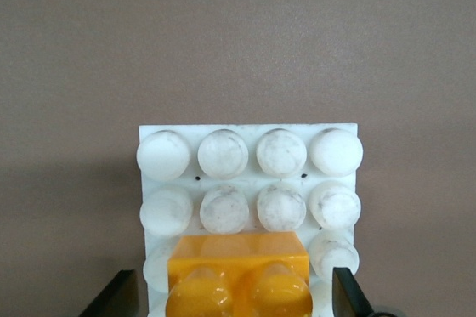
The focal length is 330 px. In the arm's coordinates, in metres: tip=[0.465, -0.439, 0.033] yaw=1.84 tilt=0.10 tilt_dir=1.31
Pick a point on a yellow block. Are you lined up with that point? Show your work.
Yellow block: at (239, 282)
Going straight down, the gripper lands at: (237, 275)
Error right in the image: about 0.001 m
Error up in the image: about 0.004 m
Image right, in the arm's axes = (cos(yaw), sin(yaw)) = (cos(1.84), sin(1.84)) = (-0.266, 0.964)
Image up, in the arm's axes = (-sin(yaw), cos(yaw)) = (-0.964, -0.266)
Move = error right * image right + error up * image up = 0.001 * (-0.266, 0.964) + 0.004 * (-0.964, -0.266) = (-0.004, 0.000) m
Goal = tip + move = (0.465, -0.439) + (-0.004, 0.000) = (0.461, -0.439) m
Distance to move = sqrt((-0.004)^2 + 0.000^2) = 0.004 m
Lined up (within 0.02 m)? 0.004 < 0.02, so yes
